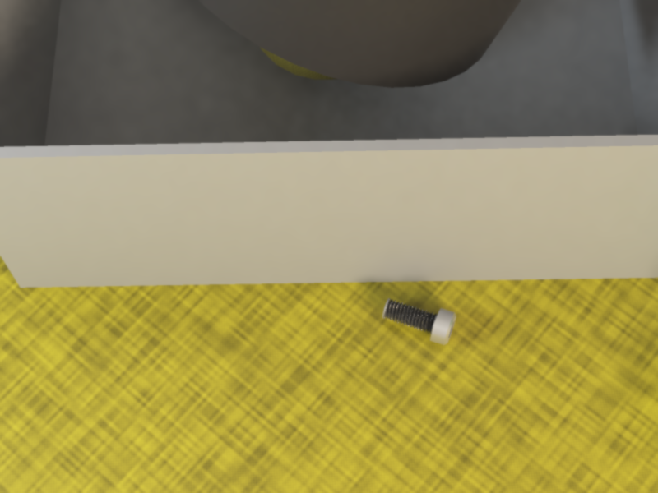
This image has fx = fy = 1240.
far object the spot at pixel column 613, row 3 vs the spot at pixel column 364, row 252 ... spot at pixel column 613, row 3
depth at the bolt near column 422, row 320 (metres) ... 0.556
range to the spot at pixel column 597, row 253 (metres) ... 0.551
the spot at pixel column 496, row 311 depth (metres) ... 0.570
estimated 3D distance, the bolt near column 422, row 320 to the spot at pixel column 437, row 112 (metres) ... 0.115
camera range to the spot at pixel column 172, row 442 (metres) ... 0.547
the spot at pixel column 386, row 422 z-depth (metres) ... 0.548
